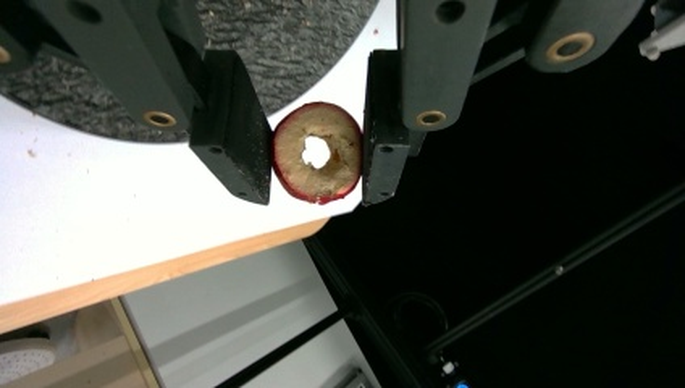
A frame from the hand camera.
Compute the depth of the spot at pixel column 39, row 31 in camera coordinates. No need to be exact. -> 56 mm.
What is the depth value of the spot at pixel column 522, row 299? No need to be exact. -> 1144 mm.
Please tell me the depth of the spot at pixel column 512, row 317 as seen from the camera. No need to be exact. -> 1169 mm.
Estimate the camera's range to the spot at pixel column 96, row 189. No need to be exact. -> 237 mm.
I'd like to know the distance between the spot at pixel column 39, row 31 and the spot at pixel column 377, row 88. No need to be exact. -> 60 mm.
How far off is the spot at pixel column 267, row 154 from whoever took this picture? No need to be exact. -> 108 mm.
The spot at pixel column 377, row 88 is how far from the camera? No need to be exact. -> 76 mm.
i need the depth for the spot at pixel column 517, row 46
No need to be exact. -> 62 mm.
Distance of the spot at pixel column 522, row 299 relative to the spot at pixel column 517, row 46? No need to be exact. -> 1272 mm.
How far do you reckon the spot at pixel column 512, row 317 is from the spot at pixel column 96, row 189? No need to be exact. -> 1259 mm.
